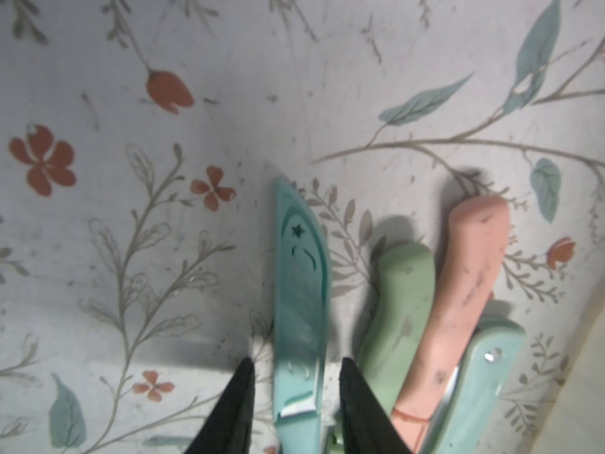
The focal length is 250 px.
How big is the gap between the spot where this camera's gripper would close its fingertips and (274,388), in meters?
0.010

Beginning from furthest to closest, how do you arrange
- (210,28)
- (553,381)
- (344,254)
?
(553,381), (344,254), (210,28)

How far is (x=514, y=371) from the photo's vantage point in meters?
0.115

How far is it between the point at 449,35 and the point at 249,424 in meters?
0.130

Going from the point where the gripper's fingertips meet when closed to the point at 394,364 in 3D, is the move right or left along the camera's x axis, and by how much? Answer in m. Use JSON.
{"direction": "right", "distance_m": 0.035}

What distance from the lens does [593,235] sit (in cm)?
9.8

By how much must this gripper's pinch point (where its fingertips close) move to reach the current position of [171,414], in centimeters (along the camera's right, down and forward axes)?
(-5.0, 2.0, 0.4)

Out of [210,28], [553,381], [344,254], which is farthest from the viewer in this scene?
[553,381]

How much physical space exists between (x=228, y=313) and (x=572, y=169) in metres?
0.127

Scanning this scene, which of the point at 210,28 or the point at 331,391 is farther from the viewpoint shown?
the point at 331,391

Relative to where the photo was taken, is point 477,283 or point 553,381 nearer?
point 477,283

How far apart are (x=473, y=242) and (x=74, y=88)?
11.8cm

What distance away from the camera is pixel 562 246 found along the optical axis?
0.322ft

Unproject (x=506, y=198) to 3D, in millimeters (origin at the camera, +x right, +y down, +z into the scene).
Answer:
(70, -9, 89)

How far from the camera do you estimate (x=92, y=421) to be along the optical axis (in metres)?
0.096

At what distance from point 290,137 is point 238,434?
81 mm

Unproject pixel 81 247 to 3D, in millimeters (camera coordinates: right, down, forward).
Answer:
(-68, 6, 76)

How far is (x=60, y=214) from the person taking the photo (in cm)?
7.2

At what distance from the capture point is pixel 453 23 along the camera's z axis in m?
0.071

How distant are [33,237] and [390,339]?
0.116m

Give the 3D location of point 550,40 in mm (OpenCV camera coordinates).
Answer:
(72, -50, 75)

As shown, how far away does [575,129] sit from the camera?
0.085 metres

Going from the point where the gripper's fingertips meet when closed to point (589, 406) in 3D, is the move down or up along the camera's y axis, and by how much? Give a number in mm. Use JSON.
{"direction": "down", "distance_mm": 24}

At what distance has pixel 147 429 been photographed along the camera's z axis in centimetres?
10.0

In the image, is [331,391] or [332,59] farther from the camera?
[331,391]

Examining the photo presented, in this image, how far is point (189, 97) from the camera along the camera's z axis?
6.8 cm

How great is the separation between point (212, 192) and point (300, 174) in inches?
1.06
